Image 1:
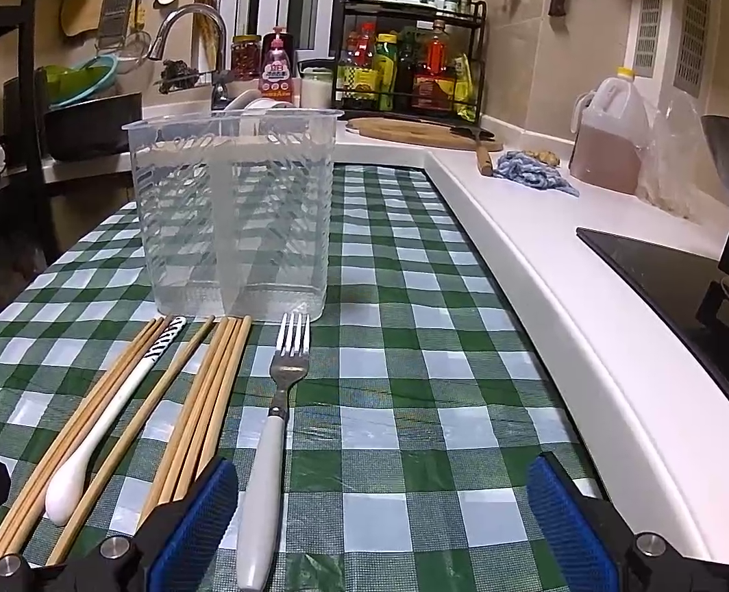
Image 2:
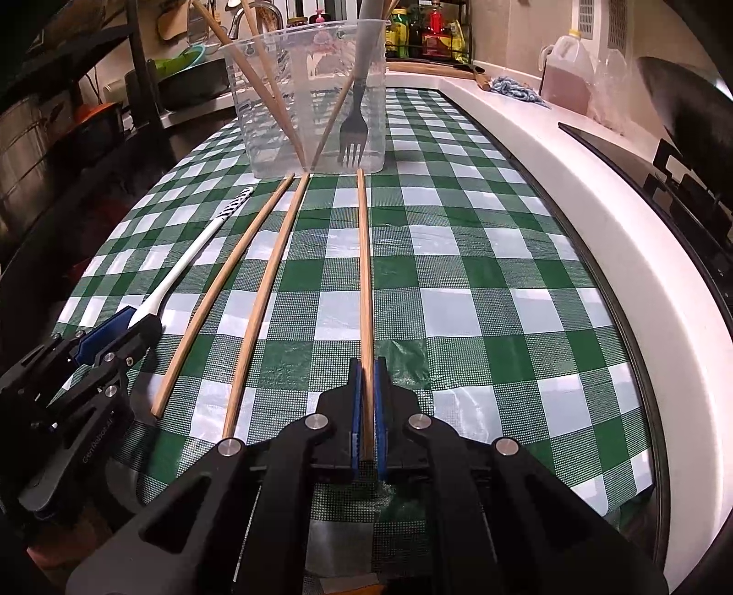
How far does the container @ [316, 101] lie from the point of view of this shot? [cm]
~19.9cm
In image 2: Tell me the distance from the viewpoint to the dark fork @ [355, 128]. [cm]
~21.9cm
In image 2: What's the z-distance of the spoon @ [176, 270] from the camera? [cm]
~17.4cm
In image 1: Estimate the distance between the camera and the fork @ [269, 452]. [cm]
~19.6cm
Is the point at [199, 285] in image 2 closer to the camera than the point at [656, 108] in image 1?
Yes
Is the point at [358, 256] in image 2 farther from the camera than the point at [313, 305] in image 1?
No
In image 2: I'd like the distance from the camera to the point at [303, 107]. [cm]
~20.3cm
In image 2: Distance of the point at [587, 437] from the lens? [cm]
~9.6cm
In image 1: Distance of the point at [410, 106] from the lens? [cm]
~110.2cm
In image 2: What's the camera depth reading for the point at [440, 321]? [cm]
~14.6cm
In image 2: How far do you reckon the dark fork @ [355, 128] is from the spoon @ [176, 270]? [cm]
~19.1cm
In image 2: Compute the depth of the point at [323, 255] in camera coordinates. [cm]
~18.1cm
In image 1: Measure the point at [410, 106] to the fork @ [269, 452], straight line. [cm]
~110.9cm
